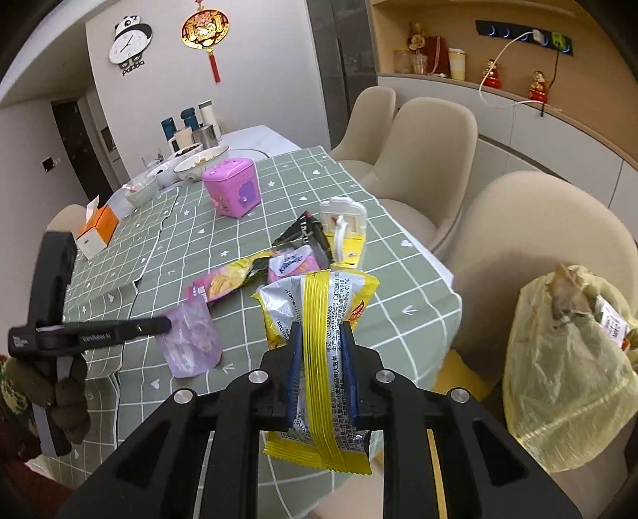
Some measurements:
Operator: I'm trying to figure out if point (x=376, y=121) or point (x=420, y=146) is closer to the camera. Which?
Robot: point (x=420, y=146)
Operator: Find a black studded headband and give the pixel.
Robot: This photo doesn't show any black studded headband.
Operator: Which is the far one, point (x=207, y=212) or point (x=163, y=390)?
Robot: point (x=207, y=212)
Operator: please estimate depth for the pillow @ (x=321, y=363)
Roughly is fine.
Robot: I don't see any pillow in this image.
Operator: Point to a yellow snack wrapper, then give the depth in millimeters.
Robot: (x=319, y=319), 116 mm
